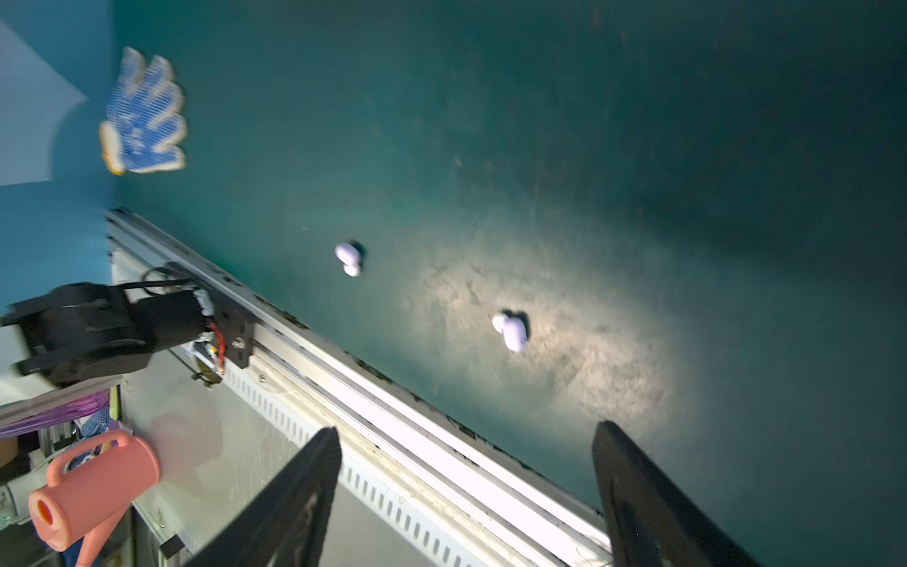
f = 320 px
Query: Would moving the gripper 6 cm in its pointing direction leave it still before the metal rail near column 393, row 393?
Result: yep
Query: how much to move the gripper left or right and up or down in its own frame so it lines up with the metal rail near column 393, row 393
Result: Move the gripper 5.6 cm to the left and 15.0 cm down.
